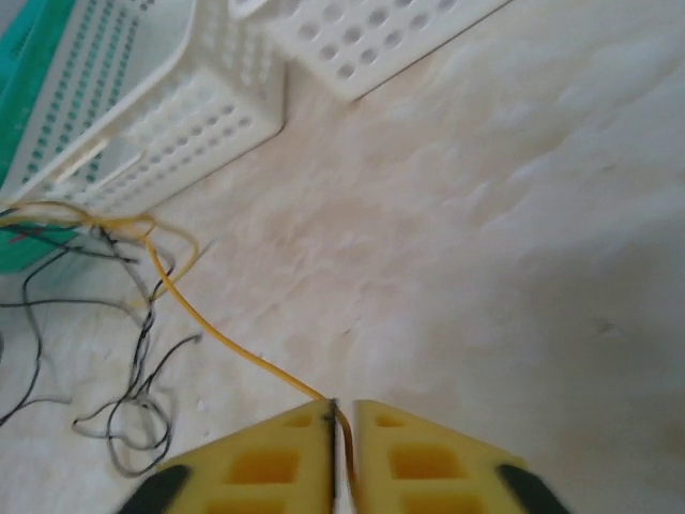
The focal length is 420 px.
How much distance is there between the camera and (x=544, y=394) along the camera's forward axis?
0.450 feet

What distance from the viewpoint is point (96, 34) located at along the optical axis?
1.496 feet

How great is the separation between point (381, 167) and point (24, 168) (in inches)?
12.99

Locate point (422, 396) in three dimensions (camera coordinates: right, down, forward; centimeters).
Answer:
(3.0, 5.2, 16.1)

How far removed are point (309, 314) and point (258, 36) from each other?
0.189m

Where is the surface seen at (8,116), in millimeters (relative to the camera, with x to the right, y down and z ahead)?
(-287, -125, 358)

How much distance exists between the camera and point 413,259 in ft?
0.607

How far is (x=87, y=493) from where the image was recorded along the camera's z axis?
0.268 metres

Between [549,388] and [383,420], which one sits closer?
[383,420]

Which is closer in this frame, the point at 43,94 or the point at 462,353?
the point at 462,353

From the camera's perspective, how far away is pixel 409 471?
7.3cm

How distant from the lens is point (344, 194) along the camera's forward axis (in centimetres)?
22.5

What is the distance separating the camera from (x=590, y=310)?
0.138 meters

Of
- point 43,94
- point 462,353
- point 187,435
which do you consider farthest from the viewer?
point 43,94

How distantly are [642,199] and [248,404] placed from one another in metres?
0.190

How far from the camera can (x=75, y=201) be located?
33.1 centimetres

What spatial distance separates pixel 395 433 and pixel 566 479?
0.283 feet
